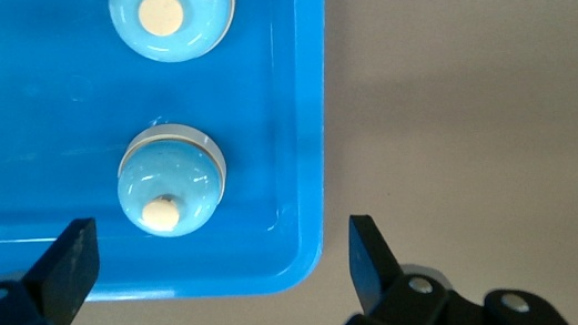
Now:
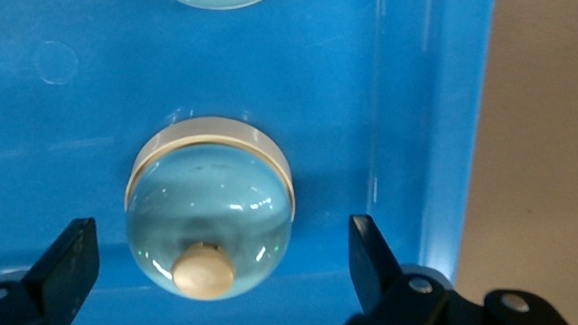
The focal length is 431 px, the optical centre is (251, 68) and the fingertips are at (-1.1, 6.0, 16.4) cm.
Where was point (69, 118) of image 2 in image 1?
[86, 123]
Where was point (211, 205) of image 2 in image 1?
[167, 175]
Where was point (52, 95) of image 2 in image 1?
[76, 108]
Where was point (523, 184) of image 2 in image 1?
[381, 176]
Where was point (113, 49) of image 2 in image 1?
[114, 80]
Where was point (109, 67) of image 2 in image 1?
[111, 91]
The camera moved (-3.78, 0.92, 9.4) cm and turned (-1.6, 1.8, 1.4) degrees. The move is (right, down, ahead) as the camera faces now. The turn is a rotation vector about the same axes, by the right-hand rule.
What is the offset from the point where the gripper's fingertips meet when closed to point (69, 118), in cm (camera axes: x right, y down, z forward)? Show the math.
In image 1: (86, 123)
Lens distortion: small
Corrected for the turn = (86, 123) rotated by (1.6, -1.8, -1.4) degrees = (72, 116)
Shift in x = 72 - 69 = 3 px, too small to triangulate
Depth ≈ 15.8 cm
Right of the camera = (x - centre x) × depth / focal length = (69 - 251) × 15.8 / 431 = -6.7 cm
Down from the camera = (y - centre y) × depth / focal length = (118 - 68) × 15.8 / 431 = 1.8 cm
Offset = (right, down, depth) - fingertips = (-6.7, 1.8, 15.8) - (-1.1, 6.0, 16.4) = (-5.6, -4.2, -0.6) cm
Between the fingers? no
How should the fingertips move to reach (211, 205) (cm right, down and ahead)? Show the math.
In image 1: (167, 175)
Lens distortion: small
Corrected for the turn = (167, 175) rotated by (1.6, -1.8, -1.4) degrees = (156, 165)
Shift in x = 156 - 211 = -55 px
Pixels from centre = 156 - 251 = -95 px
Depth = (focal length × move right - pixels from centre × move ahead) / shift = (431 × (-3.78) - (-95) × 9.4) / (-55) = (-1629.18 - (-893)) / (-55) = -736.18 / (-55) = 13.4 cm
Right of the camera = (x - centre x) × depth / focal length = (211 - 251) × 13.4 / 431 = -1.2 cm
Down from the camera = (y - centre y) × depth / focal length = (205 - 68) × 13.4 / 431 = 4.3 cm
Offset = (right, down, depth) - fingertips = (-1.2, 4.3, 13.4) - (-1.1, 6.0, 16.4) = (-0.1, -1.7, -3.0) cm
Between the fingers? no
